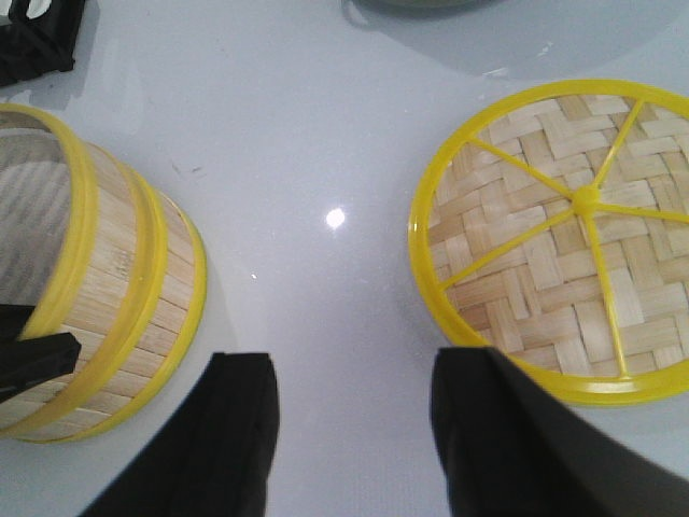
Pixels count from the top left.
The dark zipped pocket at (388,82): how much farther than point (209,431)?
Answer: not visible
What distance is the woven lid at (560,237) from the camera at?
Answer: 32.1 centimeters
